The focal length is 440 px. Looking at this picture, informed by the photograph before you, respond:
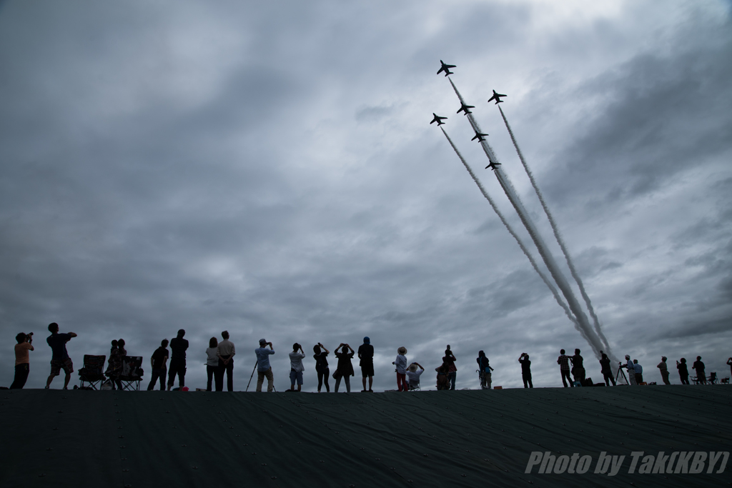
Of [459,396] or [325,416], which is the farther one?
[459,396]

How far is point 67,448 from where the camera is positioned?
23.9ft

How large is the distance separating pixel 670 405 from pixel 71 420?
1833cm

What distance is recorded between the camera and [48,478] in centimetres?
632

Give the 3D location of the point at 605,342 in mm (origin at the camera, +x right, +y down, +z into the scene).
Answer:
(22131, 9103, 40781)

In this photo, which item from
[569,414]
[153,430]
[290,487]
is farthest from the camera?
[569,414]

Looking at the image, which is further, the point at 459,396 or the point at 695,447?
the point at 459,396

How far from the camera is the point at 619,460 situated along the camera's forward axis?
10.1 m

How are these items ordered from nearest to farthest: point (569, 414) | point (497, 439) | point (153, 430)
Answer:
point (153, 430), point (497, 439), point (569, 414)

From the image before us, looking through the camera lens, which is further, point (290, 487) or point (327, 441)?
point (327, 441)

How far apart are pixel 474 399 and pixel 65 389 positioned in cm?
1128

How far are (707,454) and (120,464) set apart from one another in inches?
515

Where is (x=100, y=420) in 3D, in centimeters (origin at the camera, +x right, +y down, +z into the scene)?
(-515, 342, 857)

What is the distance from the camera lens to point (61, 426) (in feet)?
26.5

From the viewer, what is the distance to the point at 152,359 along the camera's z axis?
12.5 m

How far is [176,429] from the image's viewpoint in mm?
8680

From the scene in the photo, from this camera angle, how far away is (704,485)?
9.09 metres

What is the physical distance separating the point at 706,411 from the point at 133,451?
17875 mm

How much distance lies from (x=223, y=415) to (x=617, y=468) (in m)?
8.68

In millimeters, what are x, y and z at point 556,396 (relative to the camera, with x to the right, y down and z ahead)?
(6843, 5495, 15875)

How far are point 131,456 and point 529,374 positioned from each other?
15307 mm

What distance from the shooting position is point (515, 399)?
579 inches

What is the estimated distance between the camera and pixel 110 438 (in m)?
7.89
